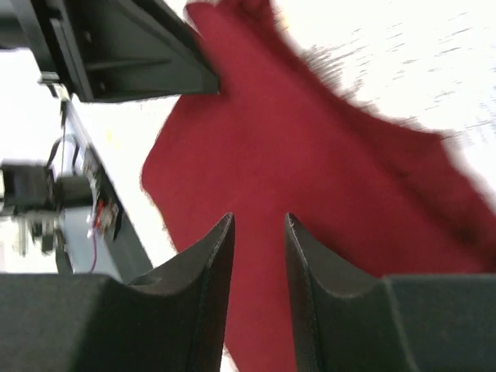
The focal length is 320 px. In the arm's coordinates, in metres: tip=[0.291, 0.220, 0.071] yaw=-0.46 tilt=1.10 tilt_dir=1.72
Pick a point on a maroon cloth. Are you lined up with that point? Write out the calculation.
Maroon cloth: pixel (265, 149)
Spot straight below the gripper: (315, 211)
Error right in the picture ≈ -0.038 m
Error up in the picture ≈ 0.035 m
Picture right, in the arm's axes = (cos(yaw), sin(yaw)) = (cos(-0.46), sin(-0.46)) = (0.896, -0.444)
Picture up, in the arm's axes = (-sin(yaw), cos(yaw)) = (0.444, 0.896)
Move = error right × picture right + error up × picture up = -0.038 × (0.896, -0.444) + 0.035 × (0.444, 0.896) = (-0.019, 0.048) m
Target = tip + move = (0.291, 0.220) + (-0.019, 0.048) = (0.272, 0.268) m
Length of the move = √((-0.019)² + 0.048²) = 0.052 m
Lined up (within 0.02 m)? 0.052 ≥ 0.02, so no
